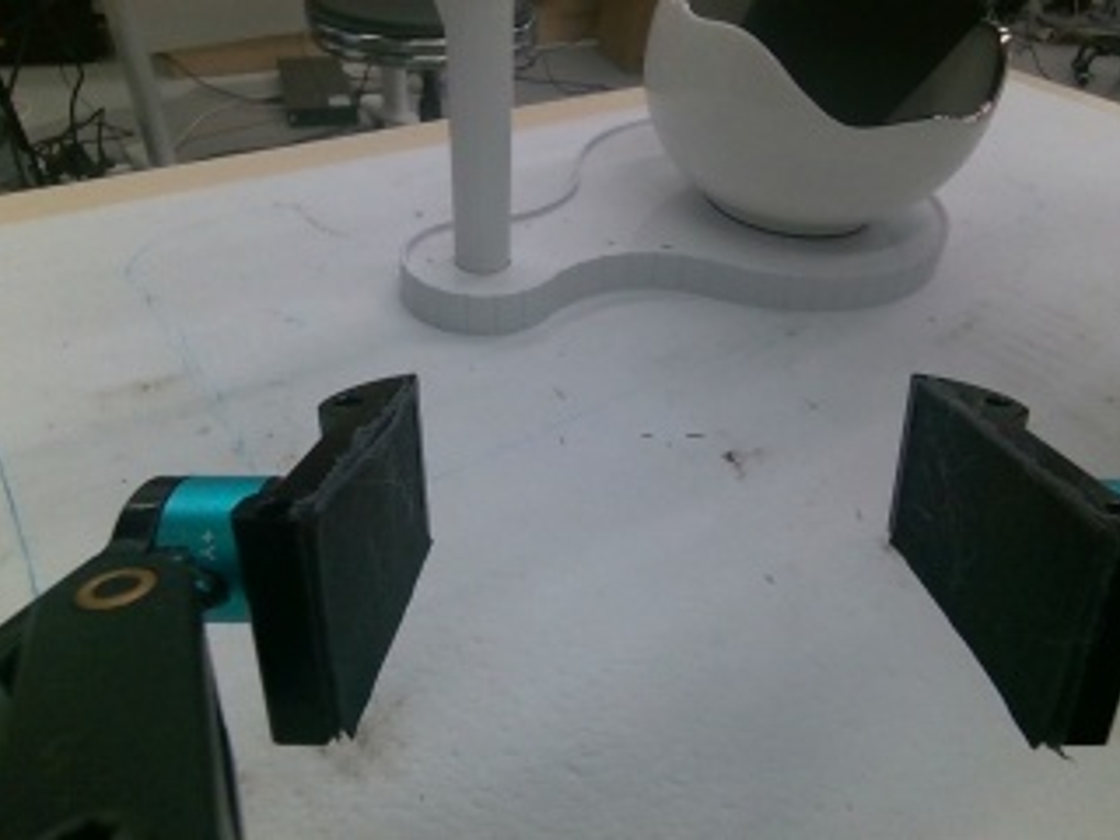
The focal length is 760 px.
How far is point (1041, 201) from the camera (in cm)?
39.8
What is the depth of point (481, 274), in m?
0.268
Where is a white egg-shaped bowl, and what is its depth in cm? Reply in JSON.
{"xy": [803, 173], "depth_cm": 27.0}
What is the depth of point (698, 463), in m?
0.225
